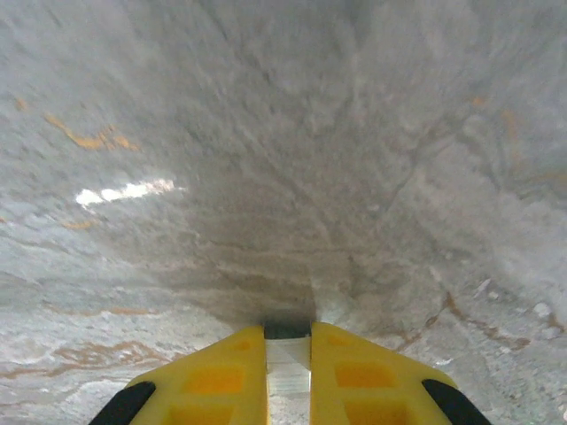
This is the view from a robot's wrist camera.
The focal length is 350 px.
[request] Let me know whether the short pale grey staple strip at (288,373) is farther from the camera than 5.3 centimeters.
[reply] yes
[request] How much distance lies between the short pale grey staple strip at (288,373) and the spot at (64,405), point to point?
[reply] about 7.8 centimeters
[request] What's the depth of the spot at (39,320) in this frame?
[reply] about 9.1 centimeters
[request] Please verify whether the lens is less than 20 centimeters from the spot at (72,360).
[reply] yes
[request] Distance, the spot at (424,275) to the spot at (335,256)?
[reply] about 2.3 centimeters
